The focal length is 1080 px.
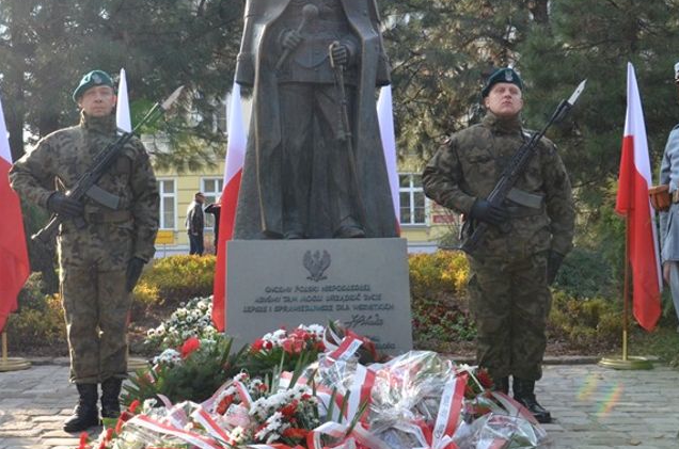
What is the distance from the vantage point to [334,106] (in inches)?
270

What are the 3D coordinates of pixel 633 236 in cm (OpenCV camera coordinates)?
(226, 9, 850)

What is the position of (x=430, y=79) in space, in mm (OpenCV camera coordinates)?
(1462, -2335, 17392)

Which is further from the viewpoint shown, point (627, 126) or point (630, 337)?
point (630, 337)

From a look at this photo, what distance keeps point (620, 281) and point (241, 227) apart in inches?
221

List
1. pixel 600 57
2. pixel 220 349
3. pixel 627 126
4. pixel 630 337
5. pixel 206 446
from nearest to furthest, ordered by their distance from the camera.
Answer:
pixel 206 446
pixel 220 349
pixel 627 126
pixel 630 337
pixel 600 57

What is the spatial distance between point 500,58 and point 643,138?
916 centimetres

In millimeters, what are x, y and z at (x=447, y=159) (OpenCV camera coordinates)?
(677, -410, 6817)

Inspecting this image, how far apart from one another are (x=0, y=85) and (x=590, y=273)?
7648 millimetres

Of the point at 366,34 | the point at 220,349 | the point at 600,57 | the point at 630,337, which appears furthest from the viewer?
the point at 600,57

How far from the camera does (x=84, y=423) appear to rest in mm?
6430

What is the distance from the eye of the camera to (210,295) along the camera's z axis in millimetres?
14191

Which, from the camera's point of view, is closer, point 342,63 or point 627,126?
point 342,63

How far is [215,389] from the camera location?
558 centimetres

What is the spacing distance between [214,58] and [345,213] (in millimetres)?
9088

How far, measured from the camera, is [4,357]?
9411 millimetres

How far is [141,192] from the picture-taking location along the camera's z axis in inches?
258

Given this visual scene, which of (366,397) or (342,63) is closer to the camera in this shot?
(366,397)

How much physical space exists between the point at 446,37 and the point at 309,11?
36.5 ft

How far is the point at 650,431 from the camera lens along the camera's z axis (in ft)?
21.1

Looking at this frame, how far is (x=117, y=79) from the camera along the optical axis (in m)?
13.0

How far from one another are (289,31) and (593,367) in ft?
14.3

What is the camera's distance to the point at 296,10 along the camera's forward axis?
6.92m
